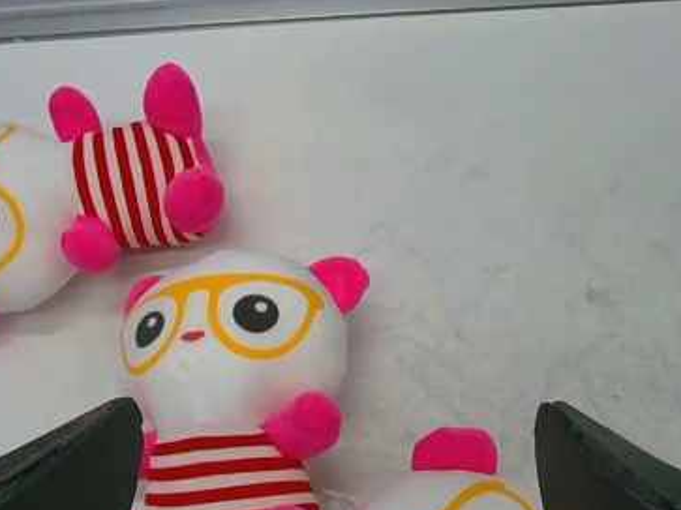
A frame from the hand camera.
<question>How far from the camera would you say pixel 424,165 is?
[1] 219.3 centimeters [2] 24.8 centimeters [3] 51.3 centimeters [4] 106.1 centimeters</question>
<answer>[3] 51.3 centimeters</answer>
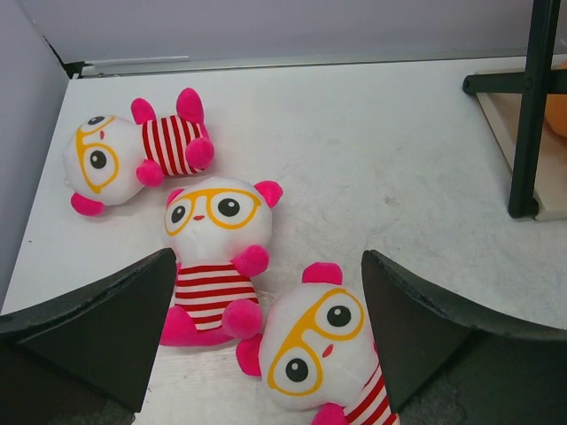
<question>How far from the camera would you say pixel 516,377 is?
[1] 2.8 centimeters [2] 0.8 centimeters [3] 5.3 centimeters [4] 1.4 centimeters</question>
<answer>[3] 5.3 centimeters</answer>
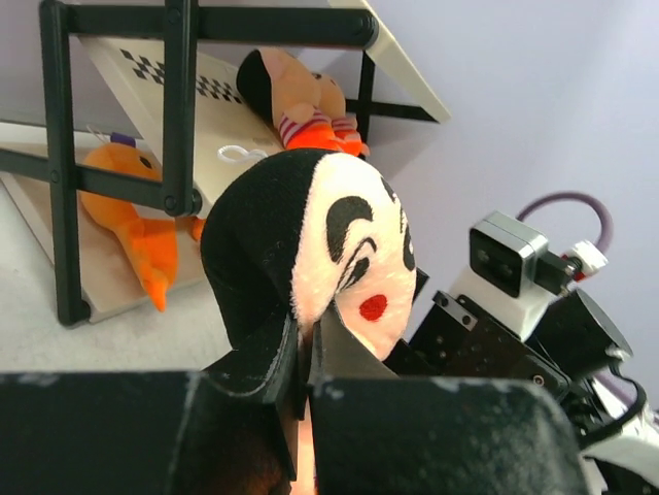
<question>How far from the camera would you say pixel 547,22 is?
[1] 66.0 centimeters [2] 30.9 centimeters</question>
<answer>[1] 66.0 centimeters</answer>
